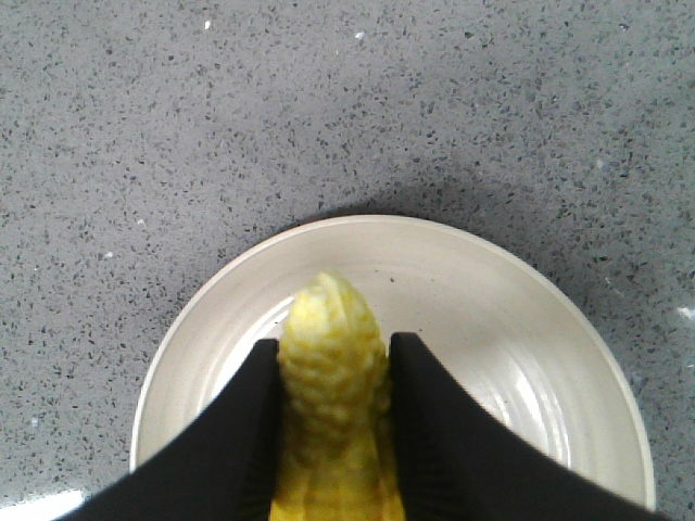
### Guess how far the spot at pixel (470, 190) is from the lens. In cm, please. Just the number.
23.3

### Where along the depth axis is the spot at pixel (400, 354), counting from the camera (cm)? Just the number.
10.6

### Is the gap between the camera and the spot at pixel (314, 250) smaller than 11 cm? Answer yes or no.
no

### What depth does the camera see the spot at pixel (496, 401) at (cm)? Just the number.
22.0

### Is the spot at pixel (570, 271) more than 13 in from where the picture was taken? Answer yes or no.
no

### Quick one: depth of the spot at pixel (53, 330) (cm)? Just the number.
26.5

